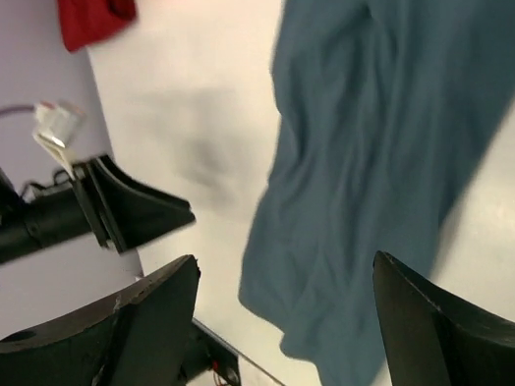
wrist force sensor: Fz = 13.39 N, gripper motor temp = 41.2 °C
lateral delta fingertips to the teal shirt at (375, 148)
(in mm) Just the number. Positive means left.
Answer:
-65
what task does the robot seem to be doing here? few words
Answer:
handling or folding a garment
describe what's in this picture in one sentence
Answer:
A dark blue-teal piece of cloth, probably a shirt, lies on a white surface, with black gripper fingers at the bottom edge, another black gripper-like part on the left and something red at the top left.
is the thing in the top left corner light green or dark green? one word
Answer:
Actually red
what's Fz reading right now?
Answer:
Fz is reading 13.39 N.
